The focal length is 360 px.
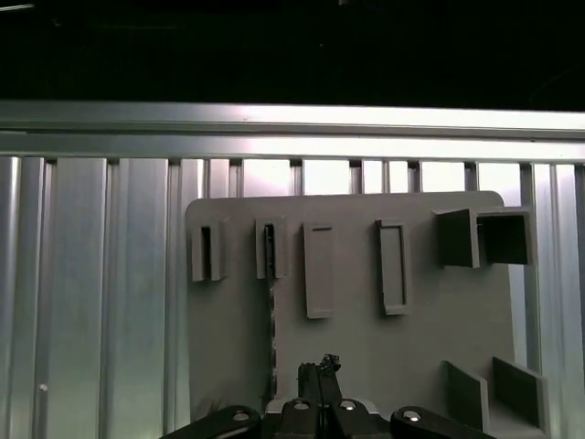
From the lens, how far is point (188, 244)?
229mm

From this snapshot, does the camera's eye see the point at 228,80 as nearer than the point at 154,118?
No

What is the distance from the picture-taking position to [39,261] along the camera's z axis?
226mm

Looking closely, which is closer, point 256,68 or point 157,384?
point 157,384

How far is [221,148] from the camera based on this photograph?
0.779 ft

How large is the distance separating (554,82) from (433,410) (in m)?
1.151

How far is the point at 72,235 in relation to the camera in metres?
0.228

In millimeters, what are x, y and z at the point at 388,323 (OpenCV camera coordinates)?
(62, 63, 231)

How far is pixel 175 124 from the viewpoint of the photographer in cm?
23.6

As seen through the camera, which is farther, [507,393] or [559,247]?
[559,247]

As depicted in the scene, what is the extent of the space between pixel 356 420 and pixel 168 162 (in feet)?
0.628

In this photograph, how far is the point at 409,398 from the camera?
22.9 centimetres

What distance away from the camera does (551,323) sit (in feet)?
0.798

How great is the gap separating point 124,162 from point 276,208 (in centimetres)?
10.3

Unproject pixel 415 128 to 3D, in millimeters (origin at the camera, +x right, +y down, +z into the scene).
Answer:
(84, -65, 245)

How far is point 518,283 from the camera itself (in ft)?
0.798

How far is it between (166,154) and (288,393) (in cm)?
17.0

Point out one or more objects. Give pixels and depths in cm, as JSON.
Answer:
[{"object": "worktop", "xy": [92, 303], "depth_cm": 22.7}, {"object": "slotted block", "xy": [267, 250], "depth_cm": 20.5}, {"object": "grey holder plate", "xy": [411, 339], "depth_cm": 23.1}]
